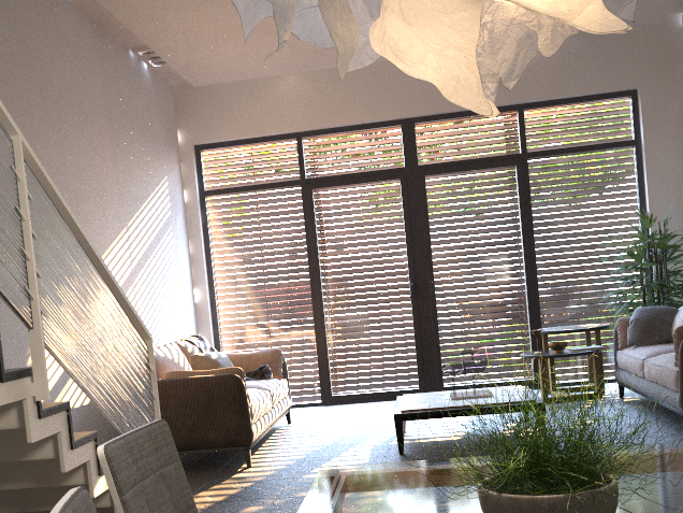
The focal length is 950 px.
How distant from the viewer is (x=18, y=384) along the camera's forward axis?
3.38 meters

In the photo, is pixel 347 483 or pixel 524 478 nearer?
pixel 524 478

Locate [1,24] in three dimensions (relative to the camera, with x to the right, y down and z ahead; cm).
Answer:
(-209, -142, 587)

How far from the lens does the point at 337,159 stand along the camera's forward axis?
10.2m

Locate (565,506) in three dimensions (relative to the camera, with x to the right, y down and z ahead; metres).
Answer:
(0.37, 0.41, 1.55)

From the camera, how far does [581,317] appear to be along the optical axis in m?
9.99

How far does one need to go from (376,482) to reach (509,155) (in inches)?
317

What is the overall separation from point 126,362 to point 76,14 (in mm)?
3795

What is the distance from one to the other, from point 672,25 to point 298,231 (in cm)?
420

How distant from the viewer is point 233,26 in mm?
7908

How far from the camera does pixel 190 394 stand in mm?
6702

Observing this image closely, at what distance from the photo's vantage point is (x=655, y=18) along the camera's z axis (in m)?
9.34

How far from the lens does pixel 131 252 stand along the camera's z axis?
26.3 feet

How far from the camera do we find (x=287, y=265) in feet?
33.6

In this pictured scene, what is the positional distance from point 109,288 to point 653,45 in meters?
7.20

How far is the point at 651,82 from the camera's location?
9851 millimetres

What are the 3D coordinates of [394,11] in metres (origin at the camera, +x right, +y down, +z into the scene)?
(0.08, -0.39, 1.57)

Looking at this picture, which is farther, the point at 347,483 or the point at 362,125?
the point at 362,125

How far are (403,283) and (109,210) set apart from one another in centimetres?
367

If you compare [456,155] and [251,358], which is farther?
[456,155]

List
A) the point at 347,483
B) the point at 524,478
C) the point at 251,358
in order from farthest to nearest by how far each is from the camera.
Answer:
the point at 251,358 > the point at 347,483 > the point at 524,478

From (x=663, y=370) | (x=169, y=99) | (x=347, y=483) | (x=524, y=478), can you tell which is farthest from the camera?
(x=169, y=99)

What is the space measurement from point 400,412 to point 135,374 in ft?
8.68
